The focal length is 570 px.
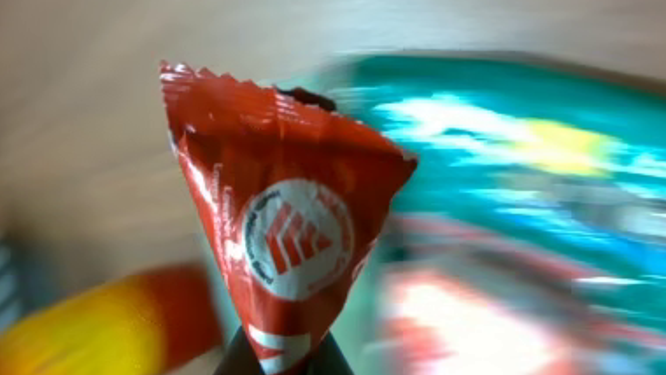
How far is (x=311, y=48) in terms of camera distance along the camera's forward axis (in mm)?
200

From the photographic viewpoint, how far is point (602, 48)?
0.140 meters

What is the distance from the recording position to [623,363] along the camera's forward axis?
0.492 feet

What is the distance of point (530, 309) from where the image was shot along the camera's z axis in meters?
0.159

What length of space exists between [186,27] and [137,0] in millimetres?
41

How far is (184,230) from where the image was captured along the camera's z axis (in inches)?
11.44

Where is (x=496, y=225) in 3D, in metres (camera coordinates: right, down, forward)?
(0.043, 0.010, 0.156)

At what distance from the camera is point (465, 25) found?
160mm

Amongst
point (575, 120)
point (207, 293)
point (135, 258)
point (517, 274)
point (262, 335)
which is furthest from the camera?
point (135, 258)

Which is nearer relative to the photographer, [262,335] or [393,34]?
[262,335]

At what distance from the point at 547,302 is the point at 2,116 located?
437 millimetres

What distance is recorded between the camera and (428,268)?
0.176 meters

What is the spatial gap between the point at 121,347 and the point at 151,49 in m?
0.144

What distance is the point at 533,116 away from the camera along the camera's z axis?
0.452 ft

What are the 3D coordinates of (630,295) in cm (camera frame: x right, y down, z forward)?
(7.0, 2.5, 14.4)

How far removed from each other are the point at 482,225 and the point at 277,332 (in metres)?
0.102

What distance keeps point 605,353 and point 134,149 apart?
242mm

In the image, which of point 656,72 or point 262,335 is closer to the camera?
point 262,335

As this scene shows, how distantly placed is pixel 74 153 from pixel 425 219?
0.896ft

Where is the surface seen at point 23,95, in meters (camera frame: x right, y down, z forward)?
(-0.228, -0.067, 0.396)

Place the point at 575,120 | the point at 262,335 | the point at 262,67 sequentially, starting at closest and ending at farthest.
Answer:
the point at 262,335 < the point at 575,120 < the point at 262,67

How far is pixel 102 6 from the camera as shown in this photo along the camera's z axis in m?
0.288

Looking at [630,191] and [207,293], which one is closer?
[630,191]
